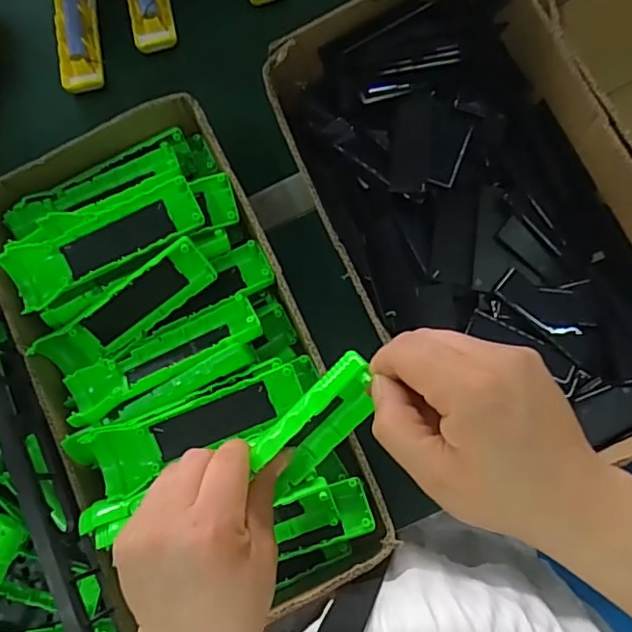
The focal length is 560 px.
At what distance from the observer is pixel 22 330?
1.549 ft

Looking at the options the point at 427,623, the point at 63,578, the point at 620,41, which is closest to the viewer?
the point at 427,623

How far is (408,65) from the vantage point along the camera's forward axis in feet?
1.74

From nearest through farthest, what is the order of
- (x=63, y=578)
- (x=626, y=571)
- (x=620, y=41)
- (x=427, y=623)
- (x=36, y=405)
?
1. (x=626, y=571)
2. (x=427, y=623)
3. (x=63, y=578)
4. (x=36, y=405)
5. (x=620, y=41)

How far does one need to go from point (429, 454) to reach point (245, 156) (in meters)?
0.46

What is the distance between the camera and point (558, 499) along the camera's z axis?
224 millimetres

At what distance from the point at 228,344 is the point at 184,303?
66mm

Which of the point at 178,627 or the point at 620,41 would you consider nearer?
the point at 178,627

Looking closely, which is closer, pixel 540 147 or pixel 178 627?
pixel 178 627

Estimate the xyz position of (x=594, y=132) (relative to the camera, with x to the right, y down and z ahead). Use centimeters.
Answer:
(22.4, -14.5, 48.7)

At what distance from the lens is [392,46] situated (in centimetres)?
53.7

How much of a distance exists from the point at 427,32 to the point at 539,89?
0.11 metres

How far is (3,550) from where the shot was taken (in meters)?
0.43

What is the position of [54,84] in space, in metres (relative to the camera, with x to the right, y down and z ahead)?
(-0.285, -0.248, 0.638)

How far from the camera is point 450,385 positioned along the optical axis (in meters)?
0.23

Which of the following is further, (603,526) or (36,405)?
(36,405)

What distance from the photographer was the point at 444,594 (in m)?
0.35

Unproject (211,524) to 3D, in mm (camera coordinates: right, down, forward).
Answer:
(-45, 90, 233)

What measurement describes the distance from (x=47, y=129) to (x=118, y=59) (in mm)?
110

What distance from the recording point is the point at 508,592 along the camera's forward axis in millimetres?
382

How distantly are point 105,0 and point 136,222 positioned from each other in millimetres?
318

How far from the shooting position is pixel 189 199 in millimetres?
477

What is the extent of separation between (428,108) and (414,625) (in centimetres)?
40.9
